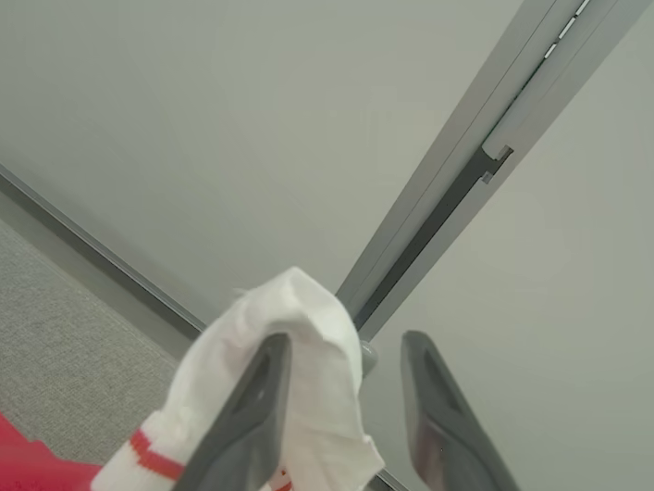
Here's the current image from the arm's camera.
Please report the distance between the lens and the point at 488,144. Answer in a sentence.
It's about 39.9 cm away.
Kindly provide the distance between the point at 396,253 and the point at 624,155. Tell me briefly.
Roughly 21.5 cm in a straight line.
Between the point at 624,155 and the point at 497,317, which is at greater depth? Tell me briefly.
The point at 497,317, by depth.
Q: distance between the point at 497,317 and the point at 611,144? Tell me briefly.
About 18.1 cm apart.
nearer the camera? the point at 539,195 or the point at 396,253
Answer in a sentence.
It looks like the point at 539,195 is nearer.
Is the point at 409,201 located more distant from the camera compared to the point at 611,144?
Yes
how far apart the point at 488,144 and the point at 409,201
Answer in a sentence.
I get 8.8 cm.
